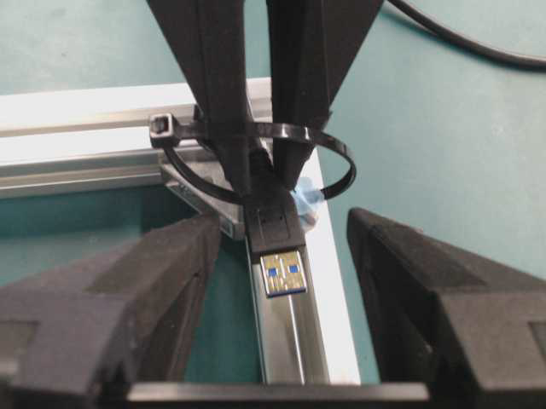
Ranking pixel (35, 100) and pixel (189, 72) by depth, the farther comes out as pixel (35, 100).
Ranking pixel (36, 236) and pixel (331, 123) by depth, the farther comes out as pixel (331, 123).
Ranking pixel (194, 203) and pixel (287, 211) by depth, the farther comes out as pixel (194, 203).
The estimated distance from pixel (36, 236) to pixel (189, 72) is 11.8 cm.
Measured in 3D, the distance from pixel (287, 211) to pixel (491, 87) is 14.7 cm.
